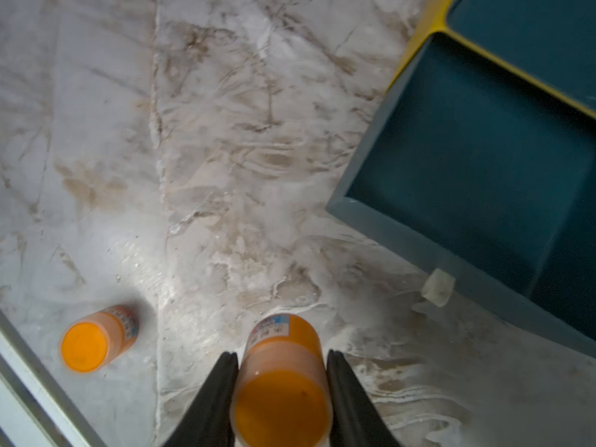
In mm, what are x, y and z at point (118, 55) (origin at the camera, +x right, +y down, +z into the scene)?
(-151, -132, 201)

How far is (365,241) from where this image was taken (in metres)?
0.213

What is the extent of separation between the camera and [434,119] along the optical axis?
221 mm

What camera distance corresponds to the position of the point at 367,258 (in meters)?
0.212

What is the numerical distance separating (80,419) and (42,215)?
0.150 metres

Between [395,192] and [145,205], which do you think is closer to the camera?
[145,205]

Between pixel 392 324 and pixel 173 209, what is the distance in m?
0.199

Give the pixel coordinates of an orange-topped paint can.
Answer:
[280, 406]

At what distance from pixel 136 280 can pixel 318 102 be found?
0.665 ft

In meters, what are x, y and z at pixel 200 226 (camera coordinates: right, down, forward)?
(-0.079, 0.002, 0.199)

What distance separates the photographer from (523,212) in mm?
226

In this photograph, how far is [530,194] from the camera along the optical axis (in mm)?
227

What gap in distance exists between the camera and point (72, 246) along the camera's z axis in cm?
18.7

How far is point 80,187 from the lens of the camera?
0.626ft

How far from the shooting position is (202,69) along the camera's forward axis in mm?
208

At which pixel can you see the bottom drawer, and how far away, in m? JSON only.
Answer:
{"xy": [491, 186], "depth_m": 0.224}

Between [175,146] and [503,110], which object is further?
[503,110]

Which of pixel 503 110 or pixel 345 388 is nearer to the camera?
pixel 345 388

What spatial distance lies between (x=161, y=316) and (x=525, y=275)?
0.986ft

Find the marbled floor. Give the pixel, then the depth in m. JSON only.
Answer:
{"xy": [240, 155], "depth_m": 0.206}
